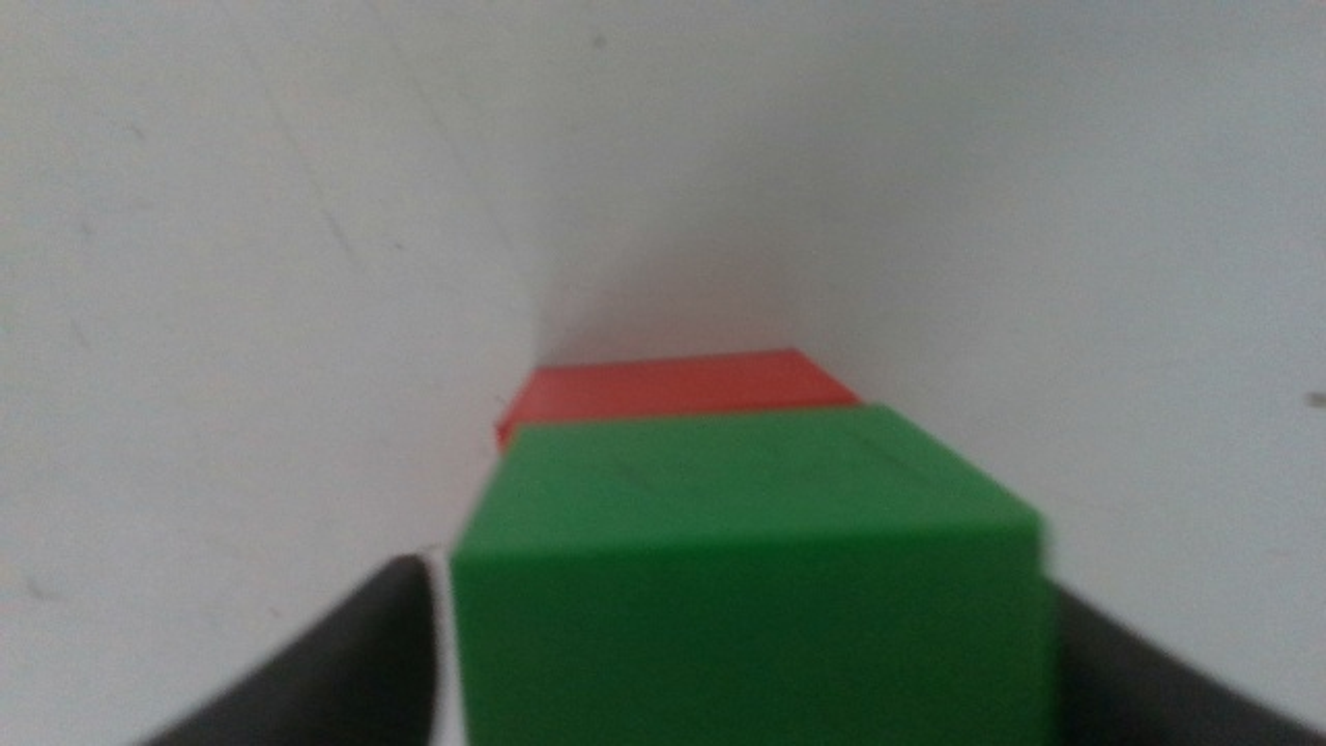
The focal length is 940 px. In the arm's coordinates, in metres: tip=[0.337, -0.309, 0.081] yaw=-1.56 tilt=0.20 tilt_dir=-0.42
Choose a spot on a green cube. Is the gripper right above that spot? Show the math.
Green cube: at (748, 579)
Where the gripper would land: (693, 617)
Error right in the picture ≈ 0.005 m
Error up in the picture ≈ 0.013 m
Picture right, in the arm's axes = (cos(yaw), sin(yaw)) = (cos(-1.56), sin(-1.56)) = (0.011, -1.000)
Picture up, in the arm's axes = (-sin(yaw), cos(yaw)) = (1.000, 0.011)
Move = error right · picture right + error up · picture up = 0.005 · (0.011, -1.000) + 0.013 · (1.000, 0.011) = (0.013, -0.005) m
Goal = tip + move = (0.337, -0.309) + (0.013, -0.005) = (0.350, -0.314) m
Length of the move = √(0.013² + (-0.005)²) = 0.014 m
Lined up (within 0.02 m)? 0.014 < 0.02, so yes
